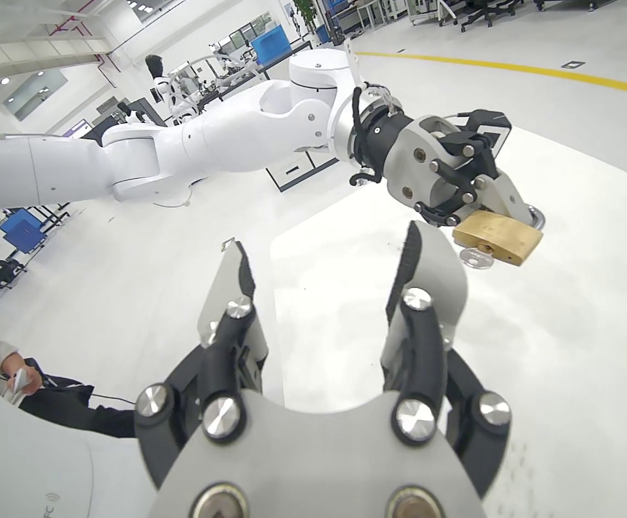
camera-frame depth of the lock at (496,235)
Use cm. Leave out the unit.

16.5

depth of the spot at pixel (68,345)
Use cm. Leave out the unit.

248.7

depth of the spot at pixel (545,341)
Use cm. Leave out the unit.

27.6

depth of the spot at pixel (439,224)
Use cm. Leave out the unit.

21.4

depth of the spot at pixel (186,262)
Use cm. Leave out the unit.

241.3

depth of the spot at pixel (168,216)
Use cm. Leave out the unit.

359.3

